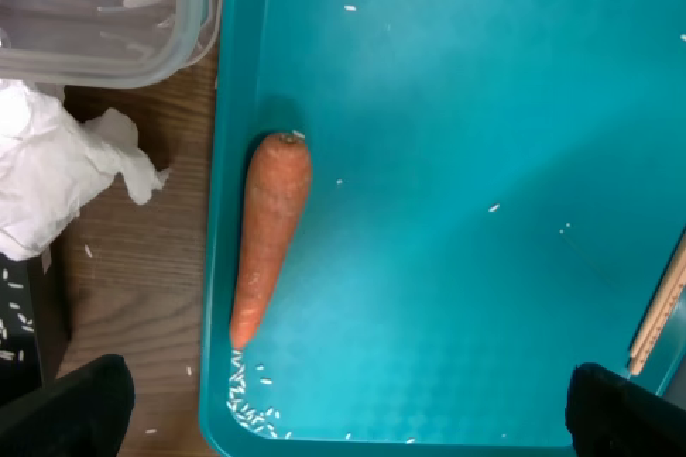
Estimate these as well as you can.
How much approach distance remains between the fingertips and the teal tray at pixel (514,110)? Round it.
16 centimetres
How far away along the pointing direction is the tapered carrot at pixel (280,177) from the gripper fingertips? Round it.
12 centimetres
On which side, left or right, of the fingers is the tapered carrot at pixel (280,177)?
Left
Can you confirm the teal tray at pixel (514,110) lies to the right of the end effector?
Yes
